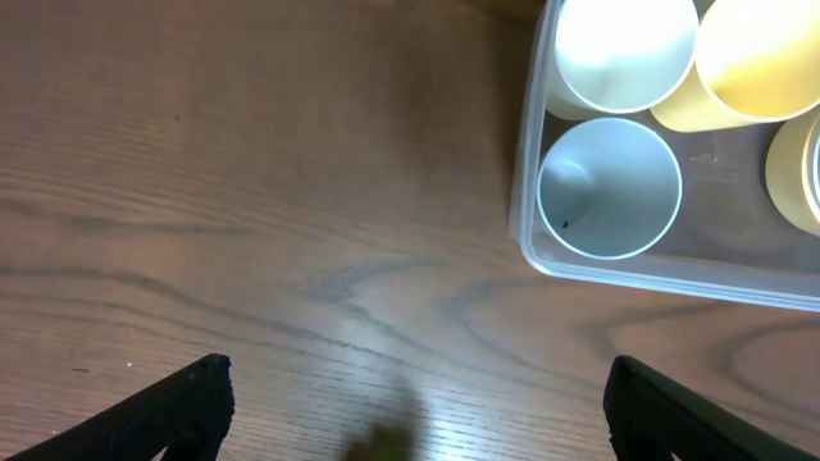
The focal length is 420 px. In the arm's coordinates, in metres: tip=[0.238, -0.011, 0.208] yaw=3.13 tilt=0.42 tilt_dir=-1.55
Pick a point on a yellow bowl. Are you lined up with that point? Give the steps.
Yellow bowl: pixel (796, 145)
Spot straight below the gripper: (414, 265)
Error right in the picture ≈ 0.250 m
Error up in the picture ≈ 0.086 m
Picture right, in the arm's axes = (cos(yaw), sin(yaw)) = (cos(3.13), sin(3.13)) = (-1.000, 0.012)
Picture up, in the arm's axes = (-sin(yaw), cos(yaw)) = (-0.012, -1.000)
Move = error right · picture right + error up · picture up = 0.250 · (-1.000, 0.012) + 0.086 · (-0.012, -1.000) = (-0.251, -0.083) m
Target = tip + move = (0.238, -0.011) + (-0.251, -0.083) = (-0.013, -0.094) m
Distance to move = √((-0.251)² + (-0.083)²) = 0.264 m
Lined up (within 0.02 m)? 0.264 ≥ 0.02, so no
